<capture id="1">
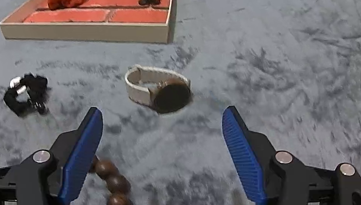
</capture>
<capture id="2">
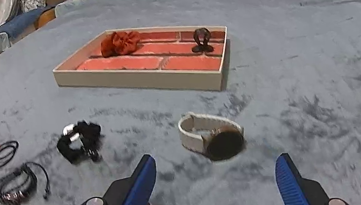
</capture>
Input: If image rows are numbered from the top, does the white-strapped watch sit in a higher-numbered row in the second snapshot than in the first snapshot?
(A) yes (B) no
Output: A
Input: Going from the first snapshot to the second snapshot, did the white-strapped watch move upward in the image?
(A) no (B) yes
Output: A
